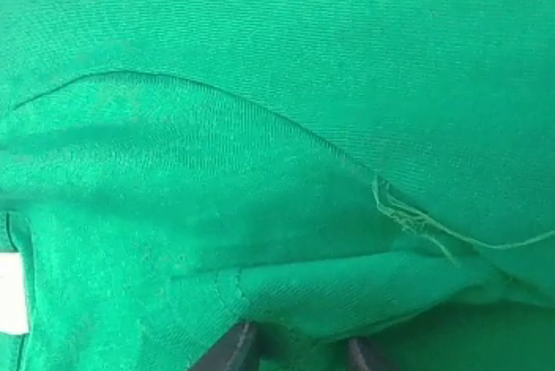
Query: How far should the hand move laterally to line up with the green fabric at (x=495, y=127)?
Result: right: 3.8 centimetres
Query: By how much should the gripper move forward to bring its tips level with the green fabric?
Result: approximately 1.5 centimetres
